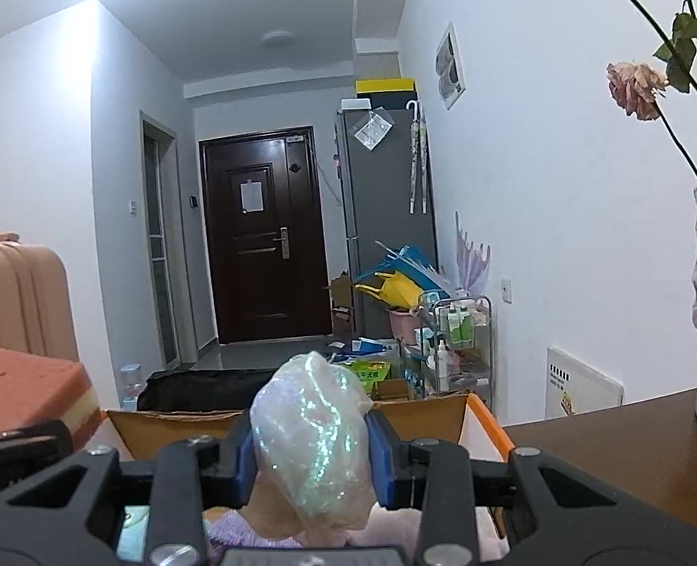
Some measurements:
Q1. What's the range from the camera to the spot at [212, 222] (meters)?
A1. The spot at [212, 222] is at a depth of 4.545 m.

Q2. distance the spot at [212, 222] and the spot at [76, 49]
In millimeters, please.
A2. The distance from the spot at [212, 222] to the spot at [76, 49] is 2466 mm.

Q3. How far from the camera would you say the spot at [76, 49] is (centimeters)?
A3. The spot at [76, 49] lies at roughly 225.1 cm from the camera.

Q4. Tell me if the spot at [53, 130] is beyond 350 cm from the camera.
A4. No

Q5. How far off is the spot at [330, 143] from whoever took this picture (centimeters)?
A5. Along the camera's viewing axis, the spot at [330, 143] is 446.8 cm out.

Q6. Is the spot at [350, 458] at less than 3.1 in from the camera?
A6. No

